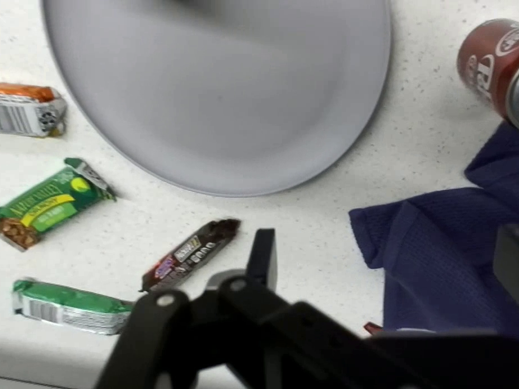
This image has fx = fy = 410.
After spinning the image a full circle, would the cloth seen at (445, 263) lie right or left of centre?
Right.
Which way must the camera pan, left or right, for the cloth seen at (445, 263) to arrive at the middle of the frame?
Right.
